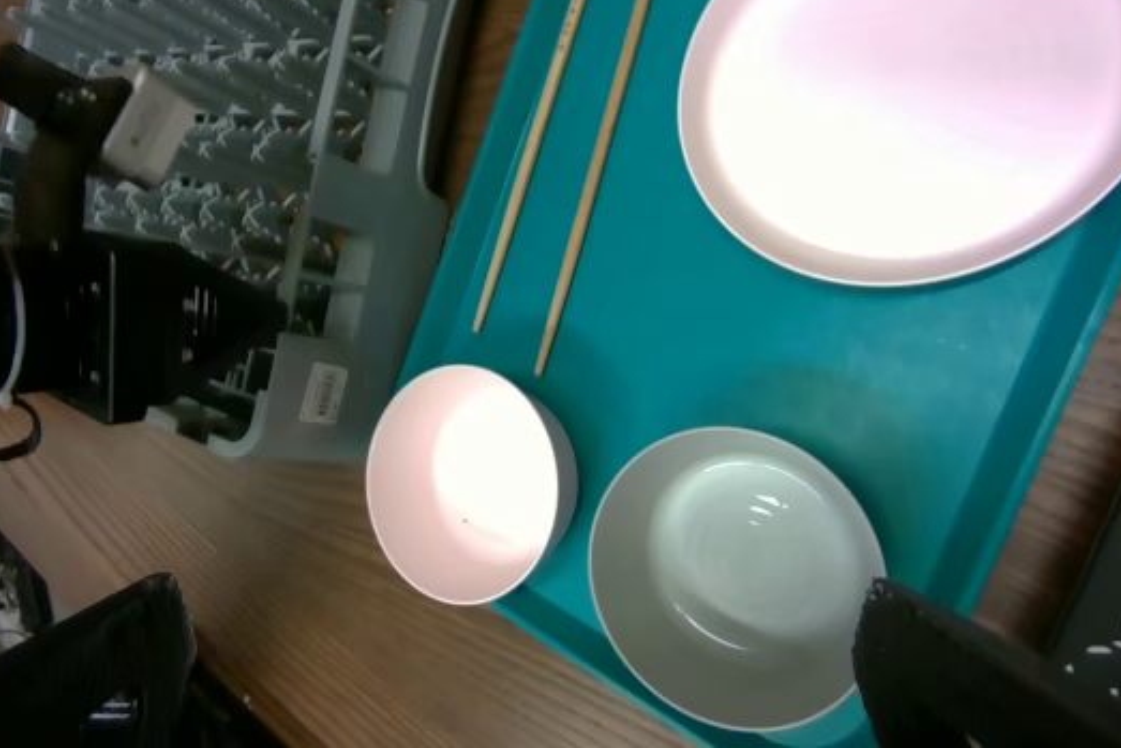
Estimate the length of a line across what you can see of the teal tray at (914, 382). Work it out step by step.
True size ~ 30.5 cm
Edge pixels: (461, 206), (1057, 419)
Apparent size = sqrt((1057 - 461)**2 + (419 - 206)**2) = 633 px
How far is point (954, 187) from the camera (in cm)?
29.4
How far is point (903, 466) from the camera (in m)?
0.29
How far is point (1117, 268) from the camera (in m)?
0.26
